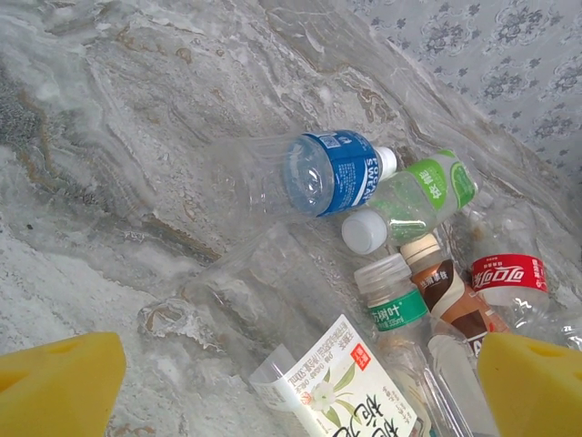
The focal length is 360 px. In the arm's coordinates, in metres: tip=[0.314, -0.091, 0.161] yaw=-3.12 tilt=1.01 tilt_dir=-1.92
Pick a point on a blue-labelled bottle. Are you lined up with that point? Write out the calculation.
Blue-labelled bottle: pixel (333, 172)
Spot straight below the gripper: (176, 377)
Gap right in the picture ~ 0.072 m
Gap up in the picture ~ 0.127 m
Picture right, in the arm's axes = (cos(yaw), sin(yaw)) = (cos(-3.12), sin(-3.12)) = (-1.000, -0.022)
Picture up, in the arm's axes = (-sin(yaw), cos(yaw)) = (0.022, -1.000)
Move = gap right * picture right + gap up * picture up = 0.072 * (-1.000, -0.022) + 0.127 * (0.022, -1.000) = (-0.069, -0.129) m
New position = tip + move = (0.314, -0.091) + (-0.069, -0.129) = (0.245, -0.220) m
Distance to move = sqrt((-0.069)**2 + (-0.129)**2) = 0.146 m
Lined up (within 0.02 m)? 0.146 >= 0.02, so no
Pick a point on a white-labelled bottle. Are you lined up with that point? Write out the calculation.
White-labelled bottle: pixel (341, 397)
Spot straight below the gripper: (176, 377)
Gap right in the picture ~ 0.080 m
Gap up in the picture ~ -0.010 m
Picture right, in the arm's axes = (cos(yaw), sin(yaw)) = (cos(-3.12), sin(-3.12)) = (-1.000, -0.022)
Picture up, in the arm's axes = (-sin(yaw), cos(yaw)) = (0.022, -1.000)
Move = gap right * picture right + gap up * picture up = 0.080 * (-1.000, -0.022) + (-0.010) * (0.022, -1.000) = (-0.080, 0.008) m
New position = tip + move = (0.314, -0.091) + (-0.080, 0.008) = (0.234, -0.083) m
Distance to move = sqrt((-0.080)**2 + 0.008**2) = 0.080 m
Lined up (within 0.02 m)? 0.080 >= 0.02, so no
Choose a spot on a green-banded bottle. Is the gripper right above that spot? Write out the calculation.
Green-banded bottle: pixel (393, 305)
Spot straight below the gripper: (176, 377)
Gap right in the picture ~ 0.133 m
Gap up in the picture ~ 0.049 m
Picture right, in the arm's axes = (cos(yaw), sin(yaw)) = (cos(-3.12), sin(-3.12)) = (-1.000, -0.022)
Picture up, in the arm's axes = (-sin(yaw), cos(yaw)) = (0.022, -1.000)
Move = gap right * picture right + gap up * picture up = 0.133 * (-1.000, -0.022) + 0.049 * (0.022, -1.000) = (-0.132, -0.052) m
New position = tip + move = (0.314, -0.091) + (-0.132, -0.052) = (0.182, -0.143) m
Distance to move = sqrt((-0.132)**2 + (-0.052)**2) = 0.142 m
Lined up (within 0.02 m)? 0.142 >= 0.02, so no
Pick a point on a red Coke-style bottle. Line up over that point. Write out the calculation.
Red Coke-style bottle: pixel (508, 273)
Spot straight below the gripper: (176, 377)
Gap right in the picture ~ 0.268 m
Gap up in the picture ~ 0.090 m
Picture right, in the arm's axes = (cos(yaw), sin(yaw)) = (cos(-3.12), sin(-3.12)) = (-1.000, -0.022)
Picture up, in the arm's axes = (-sin(yaw), cos(yaw)) = (0.022, -1.000)
Move = gap right * picture right + gap up * picture up = 0.268 * (-1.000, -0.022) + 0.090 * (0.022, -1.000) = (-0.266, -0.096) m
New position = tip + move = (0.314, -0.091) + (-0.266, -0.096) = (0.048, -0.187) m
Distance to move = sqrt((-0.266)**2 + (-0.096)**2) = 0.283 m
Already lined up (within 0.02 m)? 0.283 >= 0.02, so no
